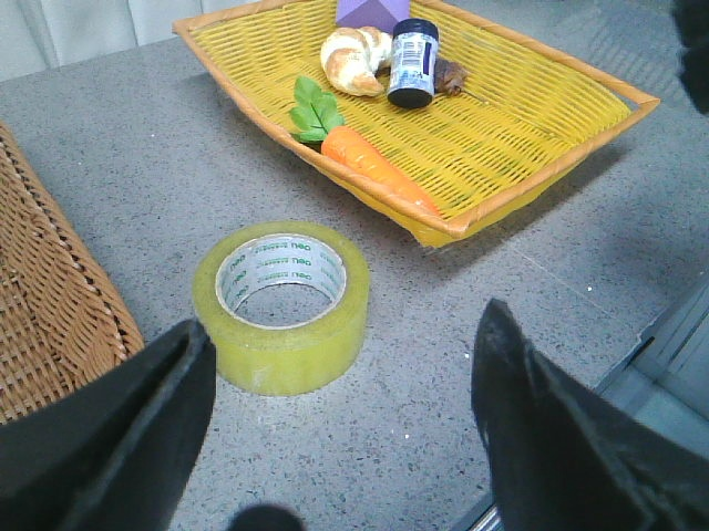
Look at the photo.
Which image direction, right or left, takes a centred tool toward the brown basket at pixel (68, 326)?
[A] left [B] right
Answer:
A
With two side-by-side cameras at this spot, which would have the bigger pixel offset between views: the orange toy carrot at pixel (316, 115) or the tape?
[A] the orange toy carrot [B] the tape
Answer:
B
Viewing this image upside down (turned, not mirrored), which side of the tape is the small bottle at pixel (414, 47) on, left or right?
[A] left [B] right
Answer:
A
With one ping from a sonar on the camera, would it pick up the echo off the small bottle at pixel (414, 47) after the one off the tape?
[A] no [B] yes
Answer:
B
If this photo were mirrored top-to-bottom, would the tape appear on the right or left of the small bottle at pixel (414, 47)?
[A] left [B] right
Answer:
A
